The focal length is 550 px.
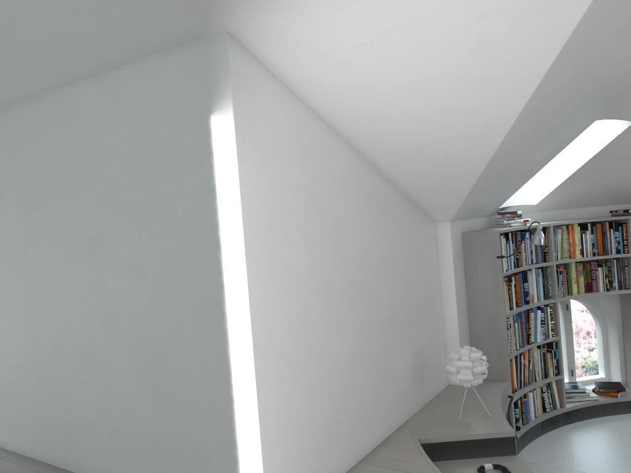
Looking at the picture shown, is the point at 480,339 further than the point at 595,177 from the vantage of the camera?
No

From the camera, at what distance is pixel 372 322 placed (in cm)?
385

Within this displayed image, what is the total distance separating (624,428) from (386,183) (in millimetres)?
3586

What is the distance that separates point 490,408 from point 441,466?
0.78 m

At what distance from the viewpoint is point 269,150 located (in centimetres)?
301

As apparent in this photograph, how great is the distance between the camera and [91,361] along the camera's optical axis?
358 centimetres

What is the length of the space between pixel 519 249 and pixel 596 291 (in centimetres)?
115

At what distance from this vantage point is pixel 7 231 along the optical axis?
4.09 metres

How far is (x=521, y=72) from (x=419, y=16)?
0.65 m

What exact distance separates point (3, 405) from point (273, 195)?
3.00m

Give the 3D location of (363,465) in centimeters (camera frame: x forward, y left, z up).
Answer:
(352, -31, -158)

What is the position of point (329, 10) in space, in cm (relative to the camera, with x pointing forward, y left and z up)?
(253, -7, 97)

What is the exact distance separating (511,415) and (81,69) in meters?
4.47

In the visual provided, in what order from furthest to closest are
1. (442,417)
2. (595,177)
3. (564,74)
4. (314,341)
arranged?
(595,177)
(442,417)
(314,341)
(564,74)

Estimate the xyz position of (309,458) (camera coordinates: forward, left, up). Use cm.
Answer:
(314, 4, -137)

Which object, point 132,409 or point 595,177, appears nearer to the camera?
point 132,409

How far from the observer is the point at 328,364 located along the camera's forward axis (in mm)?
3364

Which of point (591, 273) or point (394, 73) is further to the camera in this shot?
point (591, 273)

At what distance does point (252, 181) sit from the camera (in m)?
2.87

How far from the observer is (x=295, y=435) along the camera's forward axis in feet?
9.99

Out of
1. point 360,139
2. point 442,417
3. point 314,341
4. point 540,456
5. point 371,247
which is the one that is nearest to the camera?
point 314,341

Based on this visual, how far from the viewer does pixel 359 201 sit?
381cm

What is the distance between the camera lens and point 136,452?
11.1ft
